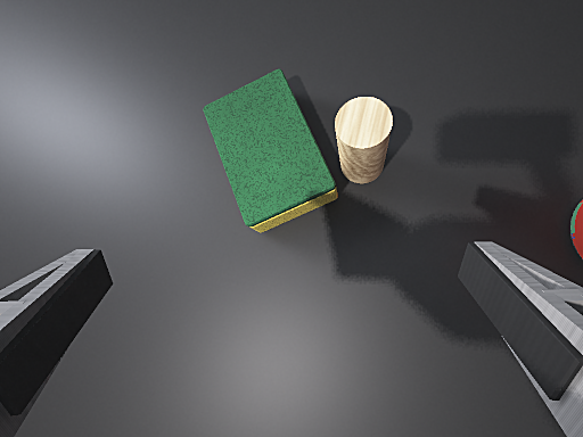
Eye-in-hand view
How far does the cylinder at (363,138) sit from the sponge at (269,153), in centimetres? Round it.
approximately 8 cm
Is the cylinder at (363,138) in front of the sponge at (269,153), as seen from the camera?
yes
Looking at this photo, what's the depth of the surface at (444,175), in centimetres? Round it.
approximately 24 cm
how far behind the surface at (309,321), depth-wise, is the surface at (325,49), in centimetres? Round it.
approximately 4 cm
what is distance of the surface at (197,212) to the camera
(in centimetres) Round it.
approximately 28 cm
At what distance from the camera does the surface at (410,290) appear, in centimetres? Round it.
approximately 23 cm
What's the as-the-crow-flies distance from the surface at (309,321) to the surface at (325,49), in centimetres? Round it.
approximately 23 cm
